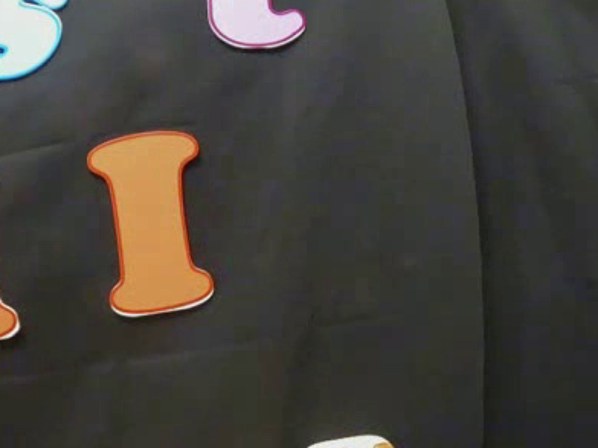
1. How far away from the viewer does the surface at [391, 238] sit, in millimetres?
Around 816 mm.
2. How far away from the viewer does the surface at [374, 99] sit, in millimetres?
Around 805 mm.
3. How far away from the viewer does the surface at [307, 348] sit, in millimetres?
Around 788 mm.
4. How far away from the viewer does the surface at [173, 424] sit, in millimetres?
Around 736 mm.
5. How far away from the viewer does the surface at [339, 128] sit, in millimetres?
Around 792 mm.
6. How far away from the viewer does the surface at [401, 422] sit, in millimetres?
Around 830 mm.
